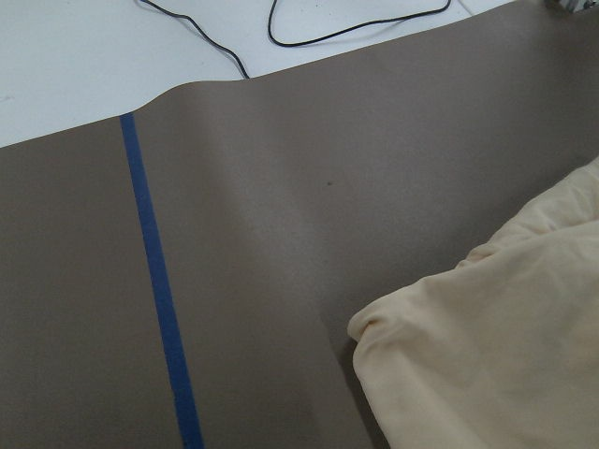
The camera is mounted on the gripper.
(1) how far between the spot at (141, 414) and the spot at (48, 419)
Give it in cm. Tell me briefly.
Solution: The distance of the spot at (141, 414) from the spot at (48, 419) is about 4.9cm.
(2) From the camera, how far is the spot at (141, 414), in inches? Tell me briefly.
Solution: Looking through the camera, the spot at (141, 414) is about 8.7in away.
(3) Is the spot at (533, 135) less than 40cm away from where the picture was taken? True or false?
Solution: true
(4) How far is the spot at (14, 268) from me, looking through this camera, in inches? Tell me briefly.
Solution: The spot at (14, 268) is at a depth of 10.5in.
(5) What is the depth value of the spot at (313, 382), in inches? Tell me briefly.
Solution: Along the camera's viewing axis, the spot at (313, 382) is 8.9in out.
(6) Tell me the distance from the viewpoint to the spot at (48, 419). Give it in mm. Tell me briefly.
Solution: From the lens, the spot at (48, 419) is about 222mm away.
